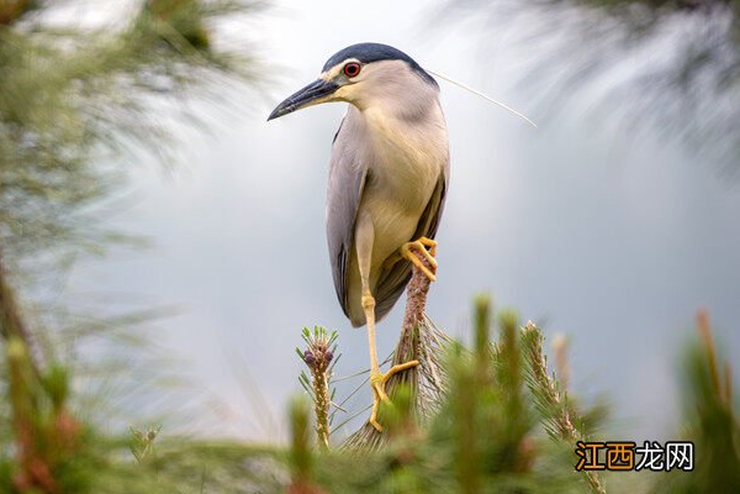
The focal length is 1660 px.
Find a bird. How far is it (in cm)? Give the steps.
Location: (379, 184)
Edge pixels: (379, 43), (379, 429)
Apparent size = 429 - 43 = 386 px
True size ≈ 48.0 cm
Distance from the camera = focal length · true size / apparent size = 1660 · 48.0 / 386 = 206.4 cm
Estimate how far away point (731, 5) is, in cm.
171.9
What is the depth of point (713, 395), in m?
1.204
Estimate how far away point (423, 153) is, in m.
2.054
